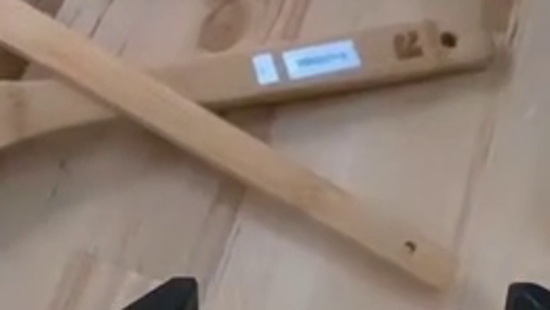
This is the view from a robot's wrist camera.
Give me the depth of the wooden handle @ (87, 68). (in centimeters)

24.6 cm.

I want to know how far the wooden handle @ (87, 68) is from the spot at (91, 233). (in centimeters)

5.9 cm.

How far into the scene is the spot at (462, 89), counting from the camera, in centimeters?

27.9 cm.

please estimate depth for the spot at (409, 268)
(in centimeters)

24.3 cm.

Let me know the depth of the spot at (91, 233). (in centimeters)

24.5 cm.

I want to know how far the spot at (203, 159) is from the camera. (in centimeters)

24.7 cm.

